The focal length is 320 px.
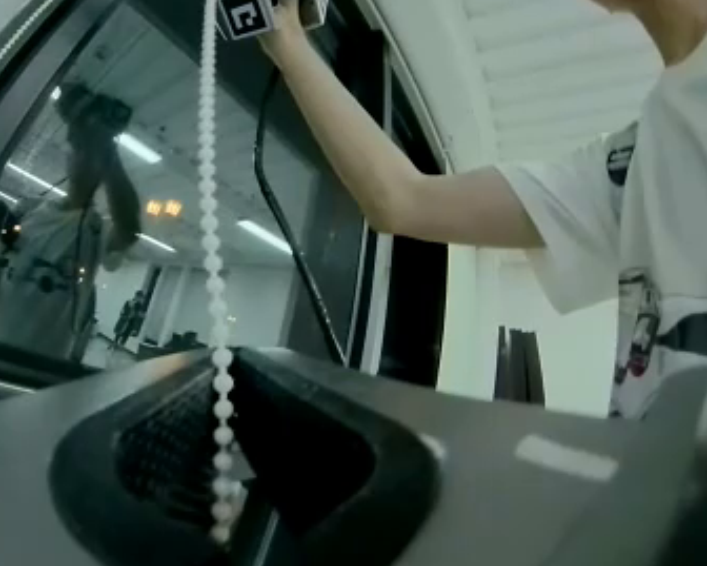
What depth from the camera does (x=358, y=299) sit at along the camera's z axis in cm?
78.3

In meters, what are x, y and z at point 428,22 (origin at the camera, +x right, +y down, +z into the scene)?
(0.385, -0.999, 1.065)

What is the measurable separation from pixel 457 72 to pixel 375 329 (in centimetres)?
127.0

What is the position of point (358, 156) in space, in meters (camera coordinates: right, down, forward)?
(0.012, -0.143, 0.357)

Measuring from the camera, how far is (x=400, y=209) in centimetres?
38.2

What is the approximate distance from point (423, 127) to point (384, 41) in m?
0.54

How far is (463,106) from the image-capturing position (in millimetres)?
1543

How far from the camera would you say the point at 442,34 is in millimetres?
1140

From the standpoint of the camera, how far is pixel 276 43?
0.939 feet

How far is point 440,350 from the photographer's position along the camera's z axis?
4.840ft

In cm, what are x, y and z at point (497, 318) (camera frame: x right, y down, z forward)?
(137.4, 36.5, 321.8)

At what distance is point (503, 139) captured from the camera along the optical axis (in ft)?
6.86

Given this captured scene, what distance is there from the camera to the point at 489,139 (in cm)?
196.9

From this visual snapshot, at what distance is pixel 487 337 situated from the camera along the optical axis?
114.90 inches

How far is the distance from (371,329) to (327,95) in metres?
0.56
